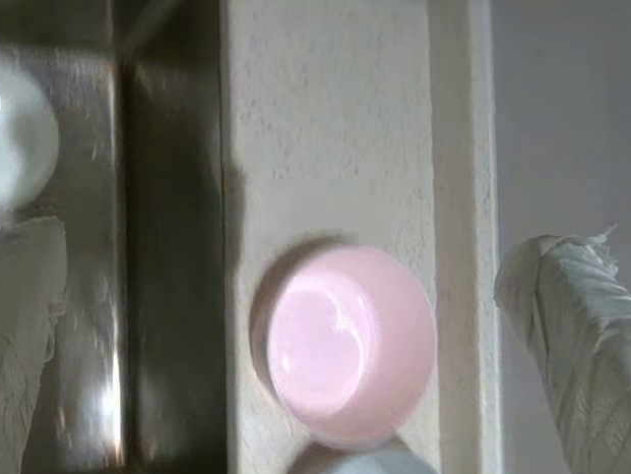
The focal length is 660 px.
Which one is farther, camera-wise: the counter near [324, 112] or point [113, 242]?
point [113, 242]
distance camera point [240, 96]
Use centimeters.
42.0 cm
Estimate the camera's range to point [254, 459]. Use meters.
0.406 m
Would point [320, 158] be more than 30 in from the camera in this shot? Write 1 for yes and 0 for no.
0
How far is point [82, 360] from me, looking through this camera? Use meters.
0.548 m
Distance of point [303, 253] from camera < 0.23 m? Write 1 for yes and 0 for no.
0
